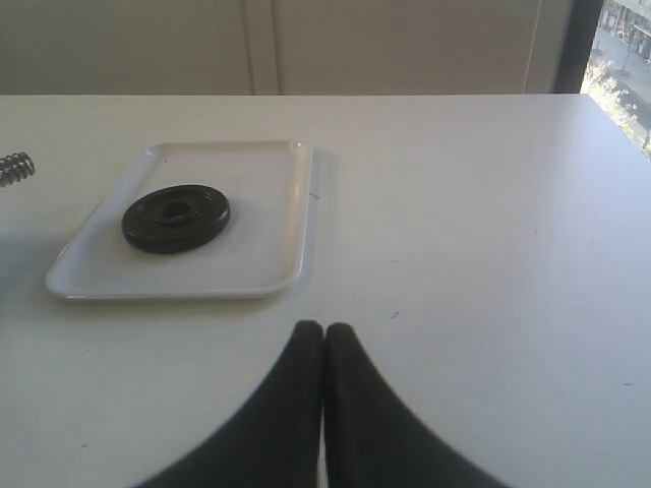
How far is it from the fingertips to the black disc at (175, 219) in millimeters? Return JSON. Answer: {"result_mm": 326}
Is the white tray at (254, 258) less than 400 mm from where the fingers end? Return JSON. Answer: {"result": true}
